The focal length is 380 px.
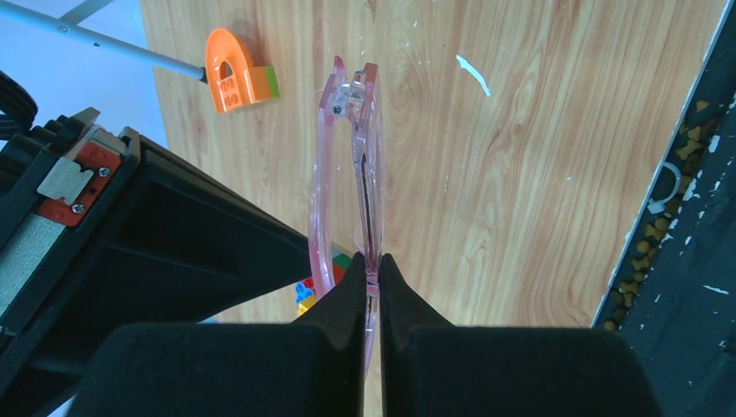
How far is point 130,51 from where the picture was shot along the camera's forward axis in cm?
37.8

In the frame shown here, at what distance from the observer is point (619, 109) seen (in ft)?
0.613

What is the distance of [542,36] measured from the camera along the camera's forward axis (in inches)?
7.94

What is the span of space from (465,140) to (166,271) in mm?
197

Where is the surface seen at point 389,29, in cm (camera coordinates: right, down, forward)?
(1.1, -13.2, 27.0)

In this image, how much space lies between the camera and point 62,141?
0.309ft

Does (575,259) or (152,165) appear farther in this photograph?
(575,259)

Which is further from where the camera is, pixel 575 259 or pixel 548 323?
pixel 548 323

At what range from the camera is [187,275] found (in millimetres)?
125

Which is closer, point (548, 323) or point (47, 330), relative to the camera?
point (47, 330)

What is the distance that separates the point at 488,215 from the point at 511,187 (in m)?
0.028

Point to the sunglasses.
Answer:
(371, 174)

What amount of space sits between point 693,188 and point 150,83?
2.417ft

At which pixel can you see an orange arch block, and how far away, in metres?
[234, 69], 0.382 metres

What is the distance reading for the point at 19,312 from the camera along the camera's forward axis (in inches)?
3.64

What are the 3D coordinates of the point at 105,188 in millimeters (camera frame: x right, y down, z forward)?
(-71, -6, 97)

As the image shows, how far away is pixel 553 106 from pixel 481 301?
151 millimetres

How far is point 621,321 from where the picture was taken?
0.718ft

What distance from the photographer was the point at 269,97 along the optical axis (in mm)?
383
